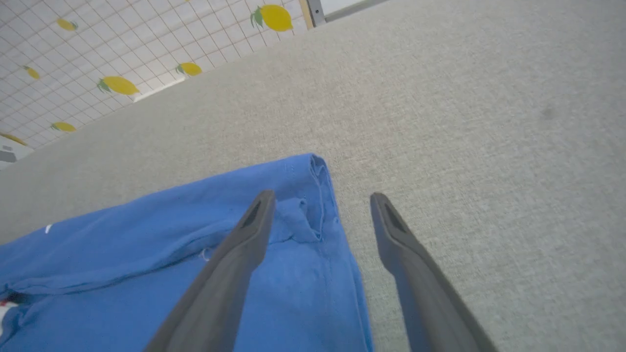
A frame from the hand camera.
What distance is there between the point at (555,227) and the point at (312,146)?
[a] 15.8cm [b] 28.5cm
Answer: a
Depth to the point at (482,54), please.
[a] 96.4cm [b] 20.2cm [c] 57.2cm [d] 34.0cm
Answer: b
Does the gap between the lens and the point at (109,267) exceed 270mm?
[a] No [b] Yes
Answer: a
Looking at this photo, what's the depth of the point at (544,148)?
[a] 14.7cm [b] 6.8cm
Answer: a
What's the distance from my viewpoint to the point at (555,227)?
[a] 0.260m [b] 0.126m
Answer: b
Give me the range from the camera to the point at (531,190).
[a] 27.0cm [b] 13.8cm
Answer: b
